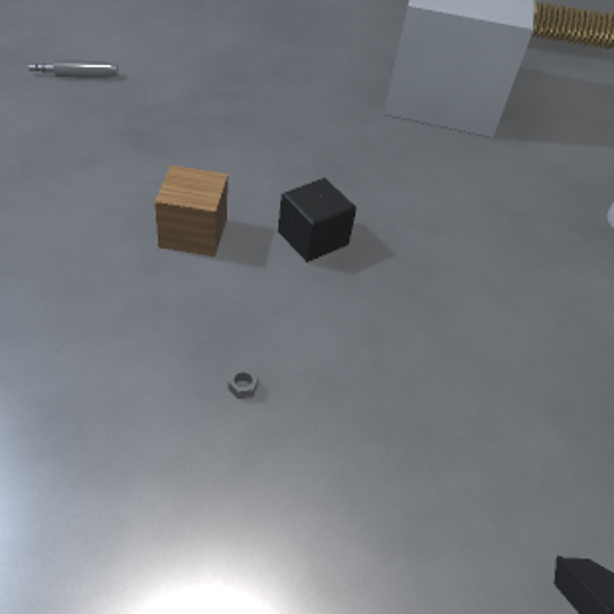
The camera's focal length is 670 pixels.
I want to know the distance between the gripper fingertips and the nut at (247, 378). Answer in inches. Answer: 5.0 inches
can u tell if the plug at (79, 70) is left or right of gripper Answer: left
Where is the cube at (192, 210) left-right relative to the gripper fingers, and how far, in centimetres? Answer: 3.0 centimetres to the left
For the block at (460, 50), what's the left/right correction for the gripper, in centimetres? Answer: 9.3 centimetres to the right
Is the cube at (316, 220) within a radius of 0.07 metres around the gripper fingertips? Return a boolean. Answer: false
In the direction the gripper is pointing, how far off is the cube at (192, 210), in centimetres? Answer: 15.8 centimetres
